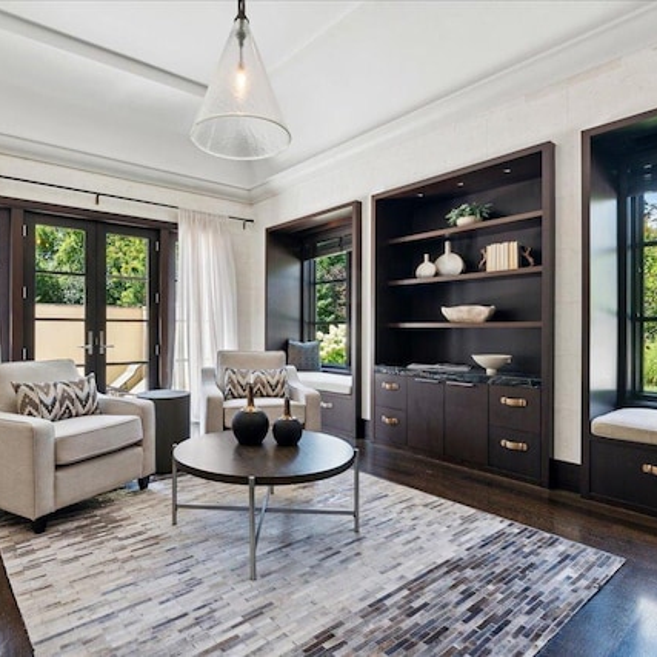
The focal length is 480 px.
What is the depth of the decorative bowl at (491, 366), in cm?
369.9
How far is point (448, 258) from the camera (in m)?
4.105
